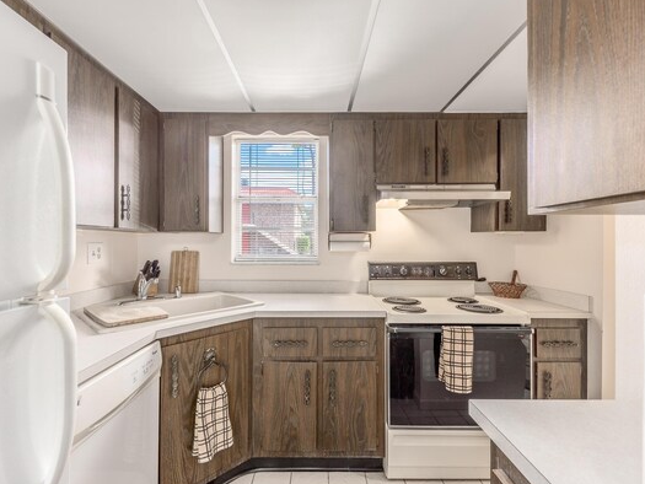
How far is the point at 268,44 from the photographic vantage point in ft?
5.50

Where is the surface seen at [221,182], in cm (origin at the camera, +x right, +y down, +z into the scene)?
(-78, -46, 278)

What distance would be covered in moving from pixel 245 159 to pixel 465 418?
7.66 feet

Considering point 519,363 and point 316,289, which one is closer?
point 519,363

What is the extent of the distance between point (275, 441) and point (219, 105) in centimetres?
212

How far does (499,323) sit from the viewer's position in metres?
2.13

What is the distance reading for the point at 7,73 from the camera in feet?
1.76

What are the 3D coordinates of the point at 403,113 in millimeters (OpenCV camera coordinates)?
(562, -897, 2580)

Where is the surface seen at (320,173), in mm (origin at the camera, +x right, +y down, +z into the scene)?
(-25, -540, 2895)

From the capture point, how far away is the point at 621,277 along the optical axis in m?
1.16

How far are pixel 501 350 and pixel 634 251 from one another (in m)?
1.18

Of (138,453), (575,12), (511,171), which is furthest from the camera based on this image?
(511,171)

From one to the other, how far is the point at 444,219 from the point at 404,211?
316mm

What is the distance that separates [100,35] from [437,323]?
7.27ft

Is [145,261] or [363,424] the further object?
[145,261]

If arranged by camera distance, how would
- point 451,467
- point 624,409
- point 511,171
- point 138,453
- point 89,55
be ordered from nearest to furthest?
point 624,409, point 138,453, point 89,55, point 451,467, point 511,171

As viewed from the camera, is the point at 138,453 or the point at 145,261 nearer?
the point at 138,453

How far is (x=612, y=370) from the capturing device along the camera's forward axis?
2.21 metres

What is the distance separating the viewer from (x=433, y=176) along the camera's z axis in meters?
2.57

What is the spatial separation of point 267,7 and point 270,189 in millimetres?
1561

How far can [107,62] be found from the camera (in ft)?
5.95

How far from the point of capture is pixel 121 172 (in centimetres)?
196

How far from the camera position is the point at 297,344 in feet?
7.02
